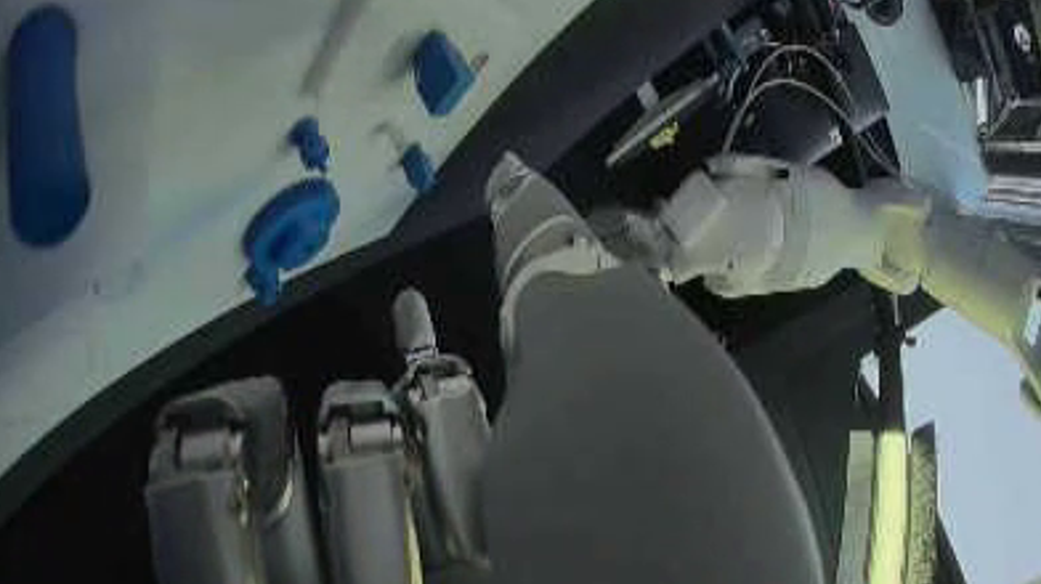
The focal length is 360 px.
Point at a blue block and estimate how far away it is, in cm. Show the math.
Pixel: (439, 70)
Edge pixels: (418, 94), (459, 53)
Apparent size = sqrt((459 - 418)^2 + (94 - 53)^2) = 58 px
Real size: about 2.3 cm
Depth = focal length * real size / apparent size = 360 * 2.3 / 58 = 14.3 cm
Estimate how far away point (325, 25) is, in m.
0.10
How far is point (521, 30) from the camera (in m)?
0.18
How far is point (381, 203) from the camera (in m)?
0.28
